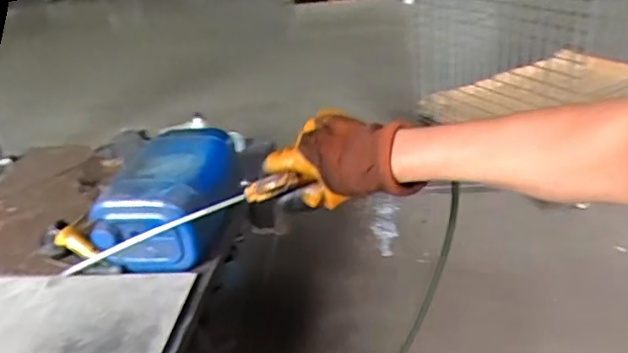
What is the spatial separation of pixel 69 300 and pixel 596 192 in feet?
4.130

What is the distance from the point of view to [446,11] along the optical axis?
2228 millimetres

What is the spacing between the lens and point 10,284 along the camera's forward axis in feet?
4.528

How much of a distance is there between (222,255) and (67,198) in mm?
547

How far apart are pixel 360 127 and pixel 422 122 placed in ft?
8.177

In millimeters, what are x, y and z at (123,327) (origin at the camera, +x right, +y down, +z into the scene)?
(-445, 353, 1229)

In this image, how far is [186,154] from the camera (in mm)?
1517

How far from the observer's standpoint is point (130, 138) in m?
1.907

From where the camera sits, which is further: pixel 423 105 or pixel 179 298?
pixel 423 105

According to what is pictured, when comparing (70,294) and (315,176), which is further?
(70,294)

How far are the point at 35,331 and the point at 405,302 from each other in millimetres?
1208

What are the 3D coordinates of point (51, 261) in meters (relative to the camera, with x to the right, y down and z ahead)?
(-0.721, 0.233, 1.446)

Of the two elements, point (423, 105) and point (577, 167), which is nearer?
point (577, 167)

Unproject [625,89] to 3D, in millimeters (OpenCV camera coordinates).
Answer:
(1208, -339, 2041)

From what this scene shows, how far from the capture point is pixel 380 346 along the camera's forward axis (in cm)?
178.5

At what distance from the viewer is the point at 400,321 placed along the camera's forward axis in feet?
6.164

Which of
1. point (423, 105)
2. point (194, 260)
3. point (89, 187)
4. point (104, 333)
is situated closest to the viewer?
point (104, 333)

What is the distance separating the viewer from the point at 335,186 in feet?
1.644

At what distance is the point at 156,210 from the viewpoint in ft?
4.267

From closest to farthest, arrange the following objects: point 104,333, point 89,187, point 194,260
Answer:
point 104,333, point 194,260, point 89,187

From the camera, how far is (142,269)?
4.513 ft

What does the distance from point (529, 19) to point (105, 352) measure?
79.53 inches

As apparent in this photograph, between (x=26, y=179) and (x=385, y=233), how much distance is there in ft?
4.668
